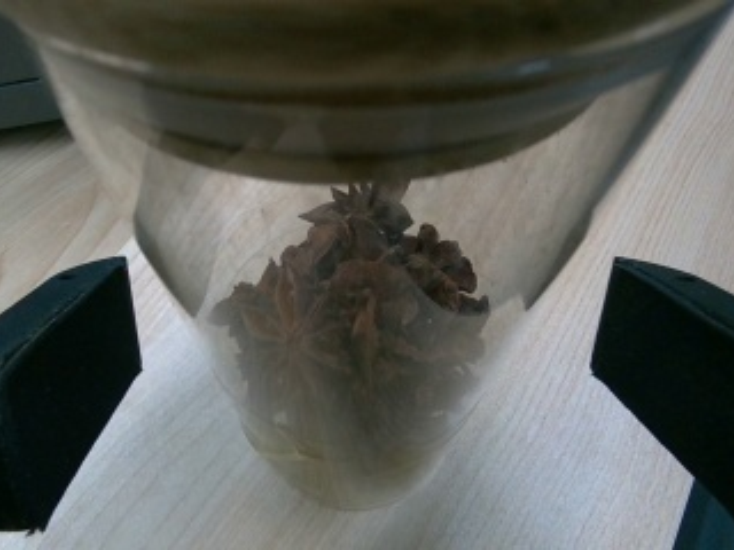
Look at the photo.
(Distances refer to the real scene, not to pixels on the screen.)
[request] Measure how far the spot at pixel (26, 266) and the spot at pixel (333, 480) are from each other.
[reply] 16.0 centimetres
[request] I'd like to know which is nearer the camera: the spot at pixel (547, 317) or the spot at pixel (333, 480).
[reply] the spot at pixel (333, 480)
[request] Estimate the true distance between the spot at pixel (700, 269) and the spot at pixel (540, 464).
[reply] 10.8 centimetres
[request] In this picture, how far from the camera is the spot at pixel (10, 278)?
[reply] 19.3 centimetres
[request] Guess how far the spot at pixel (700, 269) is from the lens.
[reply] 20.7 centimetres
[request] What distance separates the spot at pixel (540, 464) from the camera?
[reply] 16.4 centimetres
